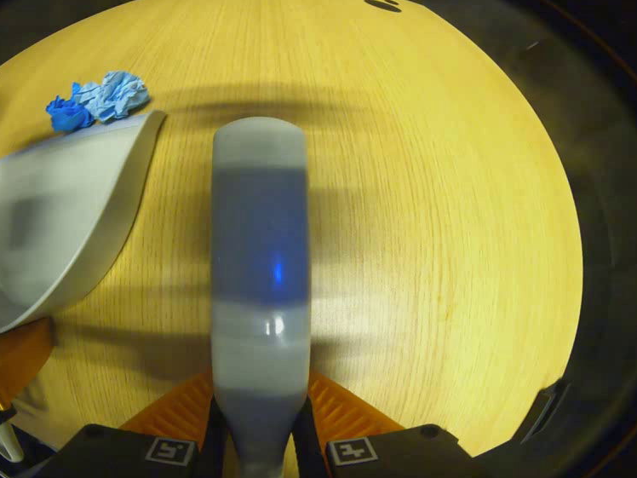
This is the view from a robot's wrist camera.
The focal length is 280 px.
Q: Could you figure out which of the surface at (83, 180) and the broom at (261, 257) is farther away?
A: the surface at (83, 180)
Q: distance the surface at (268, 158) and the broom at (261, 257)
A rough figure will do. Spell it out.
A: four centimetres
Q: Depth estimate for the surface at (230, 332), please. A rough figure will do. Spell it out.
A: nine centimetres
